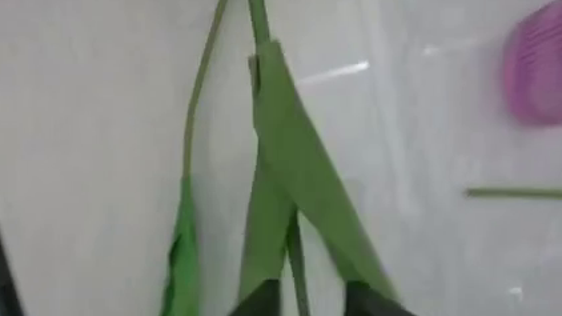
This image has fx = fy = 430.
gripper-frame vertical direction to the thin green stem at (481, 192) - down
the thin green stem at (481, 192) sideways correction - right by 12 centimetres
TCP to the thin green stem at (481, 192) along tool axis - 16 centimetres
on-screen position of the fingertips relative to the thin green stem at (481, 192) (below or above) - below
